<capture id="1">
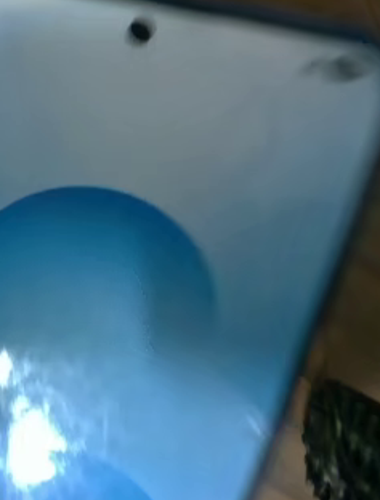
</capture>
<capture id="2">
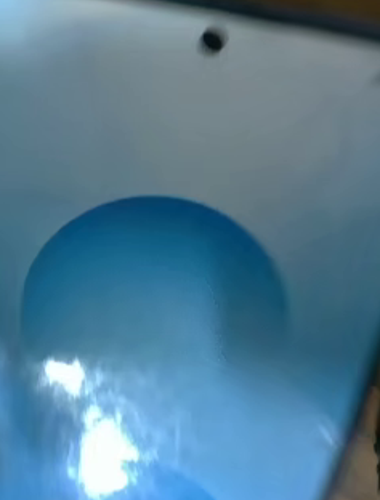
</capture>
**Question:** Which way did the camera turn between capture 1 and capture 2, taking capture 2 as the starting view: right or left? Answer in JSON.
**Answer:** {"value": "right"}

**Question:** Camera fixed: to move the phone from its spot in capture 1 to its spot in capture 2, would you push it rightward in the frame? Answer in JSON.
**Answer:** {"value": "yes"}

